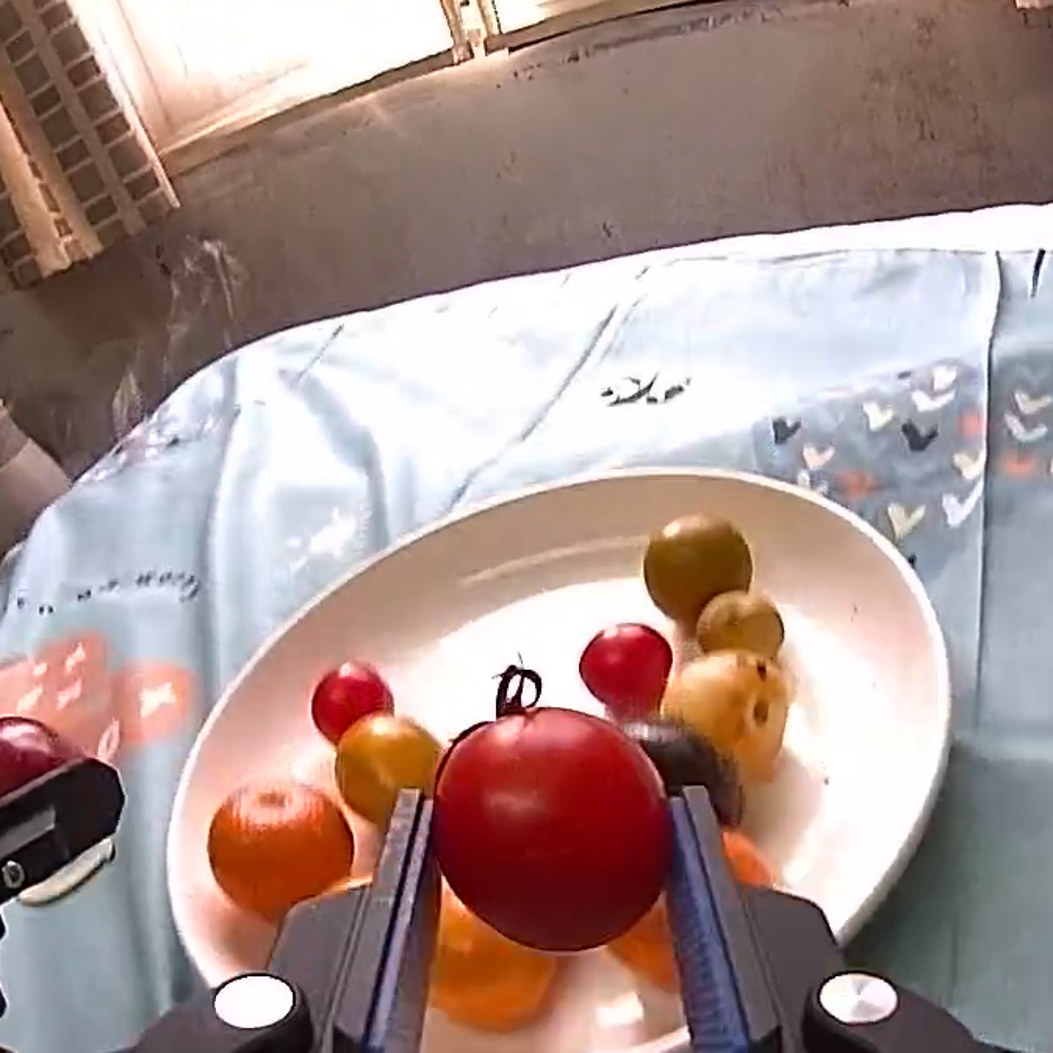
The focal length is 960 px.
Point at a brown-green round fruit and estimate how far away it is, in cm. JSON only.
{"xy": [698, 554], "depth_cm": 32.6}
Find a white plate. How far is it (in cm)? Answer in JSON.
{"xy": [507, 582], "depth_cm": 38.7}
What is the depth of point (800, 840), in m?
0.26
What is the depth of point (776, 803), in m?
0.27
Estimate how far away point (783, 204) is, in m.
1.03
